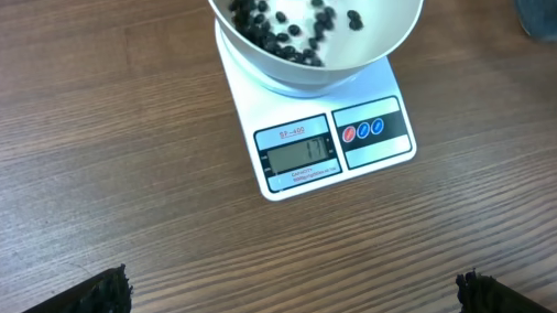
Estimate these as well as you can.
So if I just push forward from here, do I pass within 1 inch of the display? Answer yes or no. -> no
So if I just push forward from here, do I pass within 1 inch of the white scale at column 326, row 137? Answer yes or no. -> no
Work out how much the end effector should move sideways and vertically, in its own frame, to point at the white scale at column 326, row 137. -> Shift 0.8 inches right and 1.8 inches down.
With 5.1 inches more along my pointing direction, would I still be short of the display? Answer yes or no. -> yes
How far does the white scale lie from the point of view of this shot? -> 12.5 inches or so.
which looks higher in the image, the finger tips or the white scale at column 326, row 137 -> The white scale at column 326, row 137 is higher in the image.
